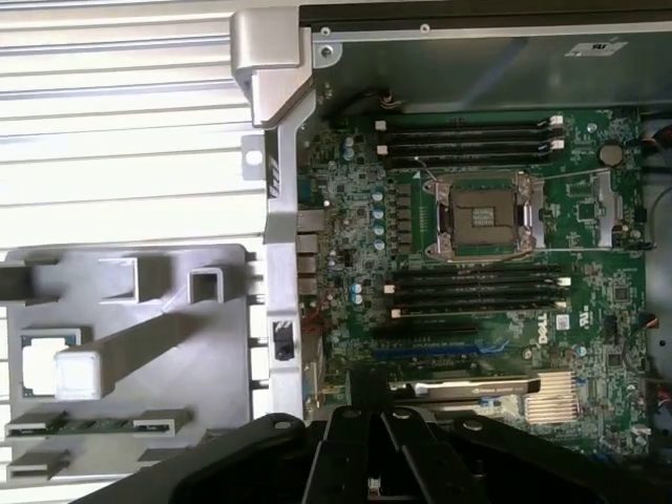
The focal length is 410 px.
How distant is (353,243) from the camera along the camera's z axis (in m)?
0.361

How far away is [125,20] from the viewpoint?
14.71 inches

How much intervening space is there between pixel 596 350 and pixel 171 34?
1.565 feet

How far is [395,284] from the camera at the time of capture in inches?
13.82

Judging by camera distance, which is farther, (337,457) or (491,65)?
(491,65)

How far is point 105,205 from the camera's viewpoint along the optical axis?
1.222 ft

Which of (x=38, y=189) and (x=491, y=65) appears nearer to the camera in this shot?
(x=491, y=65)

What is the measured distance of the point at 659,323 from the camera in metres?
0.375

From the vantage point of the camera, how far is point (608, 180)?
359mm

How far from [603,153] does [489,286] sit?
151mm

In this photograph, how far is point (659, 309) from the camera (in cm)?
37.5

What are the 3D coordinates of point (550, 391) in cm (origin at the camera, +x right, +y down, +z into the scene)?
(18.6, 11.6, 35.4)

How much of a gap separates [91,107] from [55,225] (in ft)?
0.368

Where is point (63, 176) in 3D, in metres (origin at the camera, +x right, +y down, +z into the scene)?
(-0.248, -0.073, 0.372)

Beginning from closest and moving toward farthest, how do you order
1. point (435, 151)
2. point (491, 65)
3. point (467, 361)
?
point (491, 65)
point (467, 361)
point (435, 151)

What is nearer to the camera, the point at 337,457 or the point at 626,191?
the point at 337,457

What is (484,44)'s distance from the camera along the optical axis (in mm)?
217

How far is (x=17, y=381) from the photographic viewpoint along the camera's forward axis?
36.6 cm

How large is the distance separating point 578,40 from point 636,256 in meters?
0.230

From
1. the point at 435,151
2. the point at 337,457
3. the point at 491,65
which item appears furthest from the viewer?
the point at 435,151

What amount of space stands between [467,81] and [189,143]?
240 millimetres

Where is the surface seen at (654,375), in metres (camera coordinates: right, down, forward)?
(0.295, 0.110, 0.377)

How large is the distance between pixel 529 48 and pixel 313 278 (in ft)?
0.719
